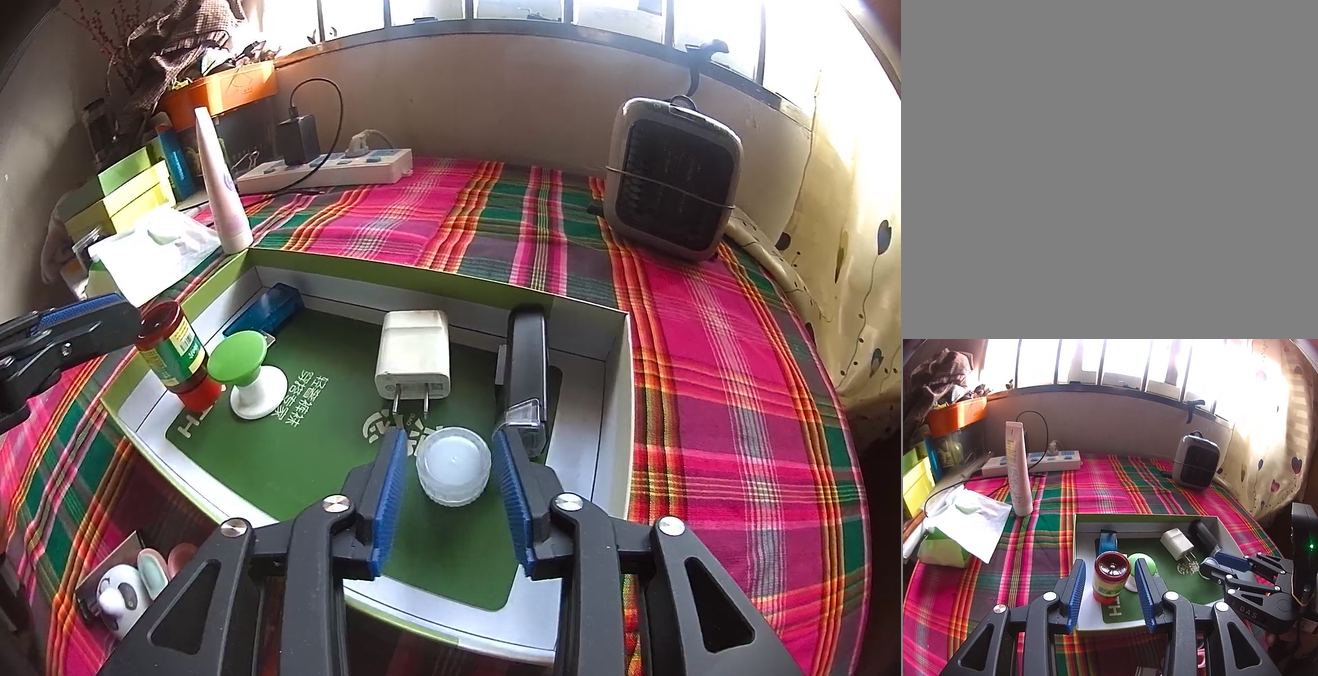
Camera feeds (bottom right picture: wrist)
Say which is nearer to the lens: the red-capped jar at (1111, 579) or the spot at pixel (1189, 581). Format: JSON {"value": "red-capped jar at (1111, 579)"}
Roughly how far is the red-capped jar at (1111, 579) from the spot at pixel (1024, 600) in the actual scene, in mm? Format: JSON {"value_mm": 106}
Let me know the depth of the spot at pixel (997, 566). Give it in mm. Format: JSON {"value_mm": 173}
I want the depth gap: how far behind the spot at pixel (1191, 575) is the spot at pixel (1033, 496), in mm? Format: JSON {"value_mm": 97}
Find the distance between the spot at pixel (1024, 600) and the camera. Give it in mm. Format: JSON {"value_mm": 148}
